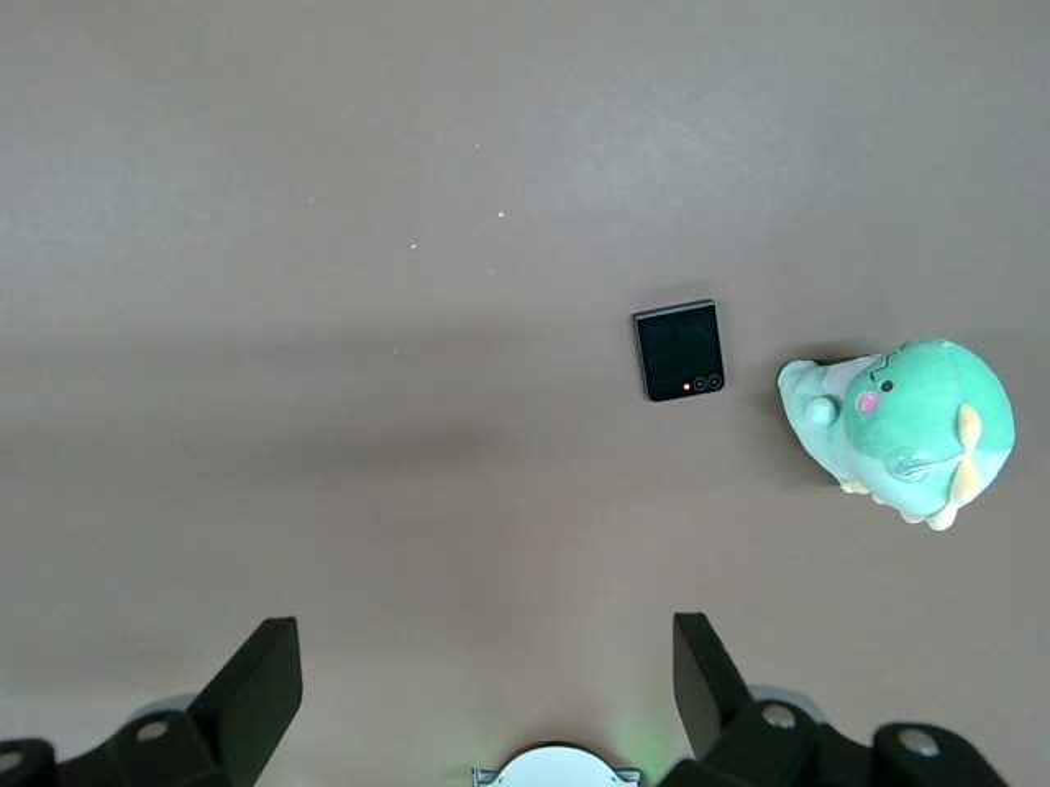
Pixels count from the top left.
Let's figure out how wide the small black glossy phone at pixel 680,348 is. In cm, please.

7.1 cm

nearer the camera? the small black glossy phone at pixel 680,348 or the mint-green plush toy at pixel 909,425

the mint-green plush toy

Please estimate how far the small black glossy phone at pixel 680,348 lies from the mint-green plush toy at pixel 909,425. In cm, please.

20.5 cm

